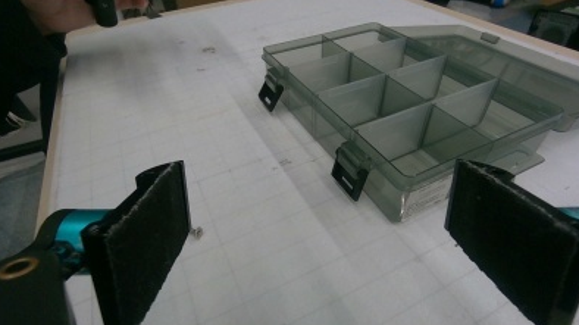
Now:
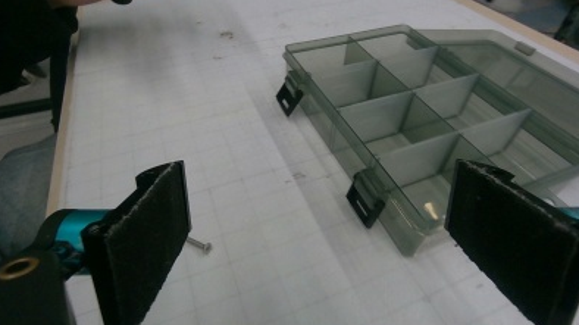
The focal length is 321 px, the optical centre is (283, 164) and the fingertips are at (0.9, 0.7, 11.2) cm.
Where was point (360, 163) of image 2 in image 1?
[341, 139]
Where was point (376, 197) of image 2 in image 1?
[359, 166]
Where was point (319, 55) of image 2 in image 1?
[297, 54]
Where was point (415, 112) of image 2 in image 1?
[391, 94]
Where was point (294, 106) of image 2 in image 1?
[276, 101]
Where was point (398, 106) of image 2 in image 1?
[374, 89]
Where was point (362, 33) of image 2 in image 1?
[335, 32]
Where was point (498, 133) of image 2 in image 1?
[471, 105]
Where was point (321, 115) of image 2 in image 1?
[303, 108]
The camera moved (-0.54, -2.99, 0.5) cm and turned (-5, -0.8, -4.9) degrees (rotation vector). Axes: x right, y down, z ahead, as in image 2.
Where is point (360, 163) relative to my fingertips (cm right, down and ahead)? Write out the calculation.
Same point in image 1: (341, 139)
Lens distortion: small
Without the rotation = (341, 139) rotated by (5, 0.8, 4.9) degrees = (349, 116)
Disparity in y = 116 - 163 = -47 px
Pixels from centre = 116 - 164 = -48 px
Depth = (focal length · move down - pixels from centre · move ahead) / disparity = (321 · (-2.99) - (-48) · 0.5) / (-47) = (-959.79 - (-24)) / (-47) = -935.79 / (-47) = 19.9 cm
Right of the camera = (x - centre x) · depth / focal length = (360 - 283) · 19.9 / 321 = 4.8 cm
Down from the camera = (y - centre y) · depth / focal length = (163 - 164) · 19.9 / 321 = -0.1 cm
Offset = (right, down, depth) - fingertips = (4.8, -0.1, 19.9) - (0.9, 0.7, 11.2) = (3.9, -0.8, 8.7) cm
Between the fingers? no
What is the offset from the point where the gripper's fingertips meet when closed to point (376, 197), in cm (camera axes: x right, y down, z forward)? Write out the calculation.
Same point in image 1: (359, 166)
Lens distortion: small
Without the rotation = (359, 166) rotated by (5, 0.8, 4.9) degrees = (365, 145)
Disparity in y = 145 - 197 = -52 px
Pixels from centre = 145 - 164 = -19 px
Depth = (focal length · move down - pixels from centre · move ahead) / disparity = (321 · (-2.99) - (-19) · 0.5) / (-52) = (-959.79 - (-9.5)) / (-52) = -950.29 / (-52) = 18.3 cm
Right of the camera = (x - centre x) · depth / focal length = (376 - 283) · 18.3 / 321 = 5.3 cm
Down from the camera = (y - centre y) · depth / focal length = (197 - 164) · 18.3 / 321 = 1.9 cm
Offset = (right, down, depth) - fingertips = (5.3, 1.9, 18.3) - (0.9, 0.7, 11.2) = (4.4, 1.2, 7.1) cm
Between the fingers? no
